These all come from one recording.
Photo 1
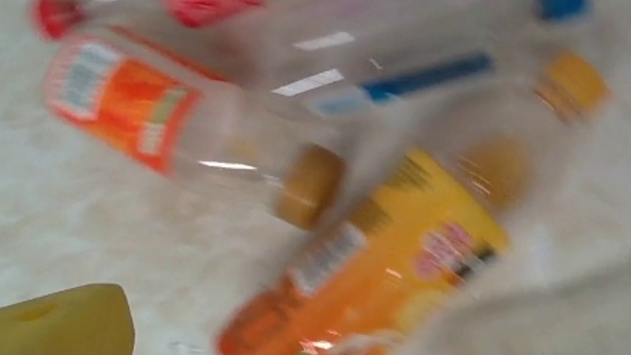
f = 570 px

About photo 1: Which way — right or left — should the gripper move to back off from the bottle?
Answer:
right
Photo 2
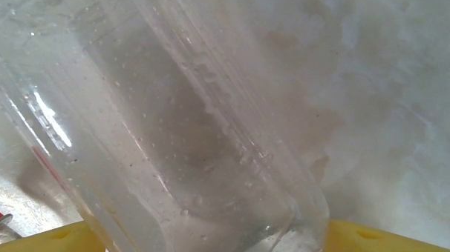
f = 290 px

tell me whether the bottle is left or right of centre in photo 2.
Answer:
left
